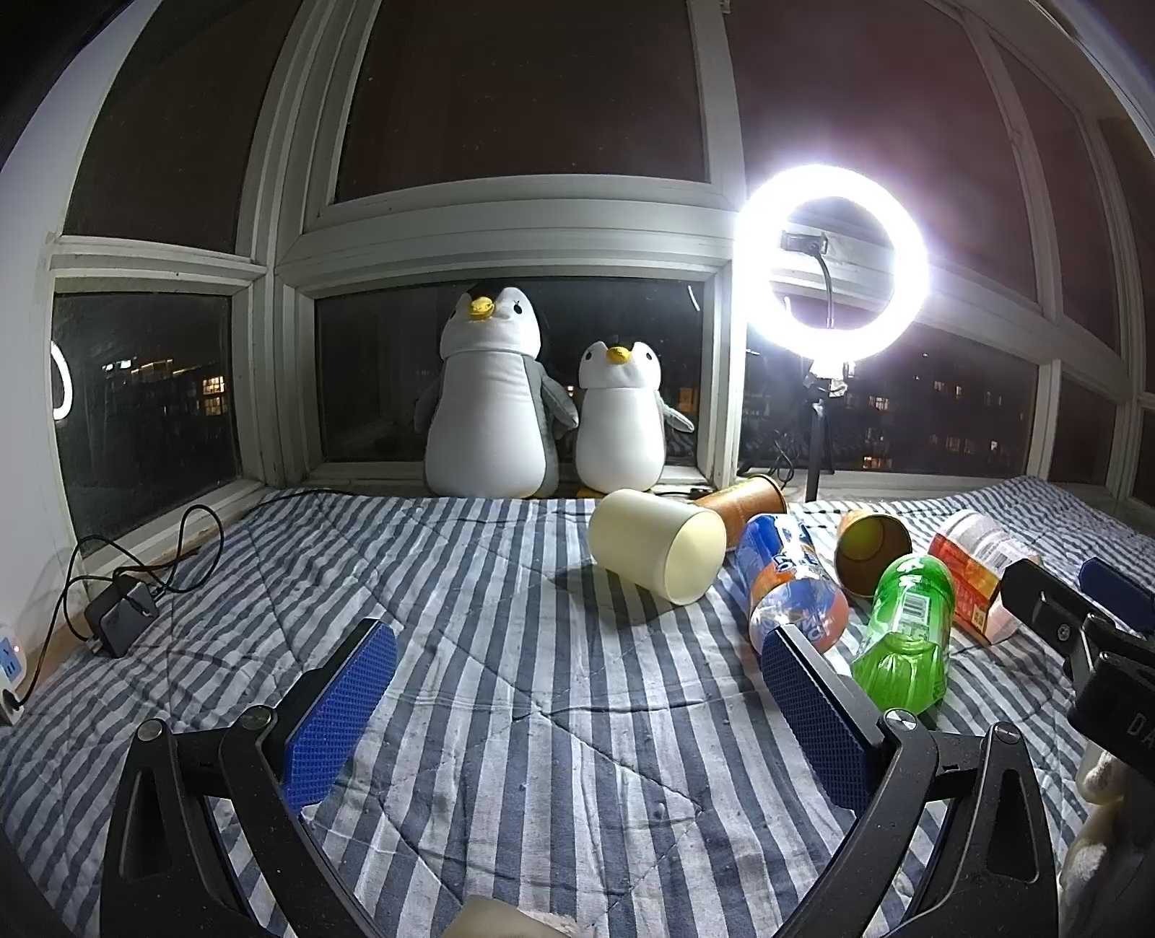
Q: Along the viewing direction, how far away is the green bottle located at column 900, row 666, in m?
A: That's 0.182 metres.
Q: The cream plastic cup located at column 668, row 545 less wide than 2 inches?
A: no
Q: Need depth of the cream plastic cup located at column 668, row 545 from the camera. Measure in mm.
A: I'd estimate 303 millimetres.
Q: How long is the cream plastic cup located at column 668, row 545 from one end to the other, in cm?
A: 11.2 centimetres.
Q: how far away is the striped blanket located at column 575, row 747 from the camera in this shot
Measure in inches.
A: The depth is 7.8 inches.
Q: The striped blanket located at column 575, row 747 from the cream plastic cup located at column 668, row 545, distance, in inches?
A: Somewhere around 6.0 inches.
